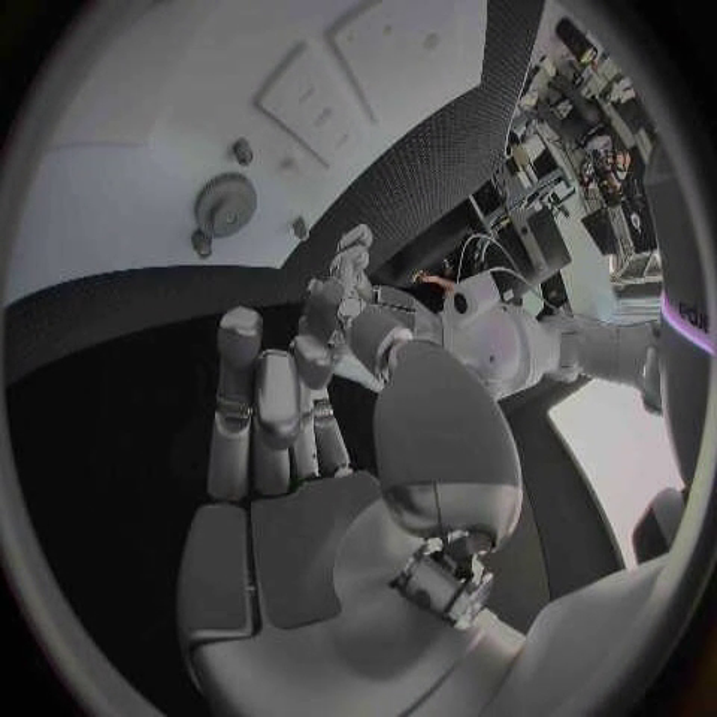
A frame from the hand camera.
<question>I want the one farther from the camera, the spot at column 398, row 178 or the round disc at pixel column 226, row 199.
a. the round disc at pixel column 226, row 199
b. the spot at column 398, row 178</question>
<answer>b. the spot at column 398, row 178</answer>
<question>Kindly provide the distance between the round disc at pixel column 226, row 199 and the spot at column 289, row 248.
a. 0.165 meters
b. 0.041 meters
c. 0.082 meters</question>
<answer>a. 0.165 meters</answer>
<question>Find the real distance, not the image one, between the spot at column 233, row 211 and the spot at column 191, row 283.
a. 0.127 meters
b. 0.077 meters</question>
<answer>a. 0.127 meters</answer>
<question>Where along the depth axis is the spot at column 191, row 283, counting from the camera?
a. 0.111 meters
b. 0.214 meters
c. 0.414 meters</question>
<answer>b. 0.214 meters</answer>
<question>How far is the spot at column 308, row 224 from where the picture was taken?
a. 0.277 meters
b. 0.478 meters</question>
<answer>a. 0.277 meters</answer>
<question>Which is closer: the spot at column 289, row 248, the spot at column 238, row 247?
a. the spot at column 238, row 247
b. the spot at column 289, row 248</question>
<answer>a. the spot at column 238, row 247</answer>
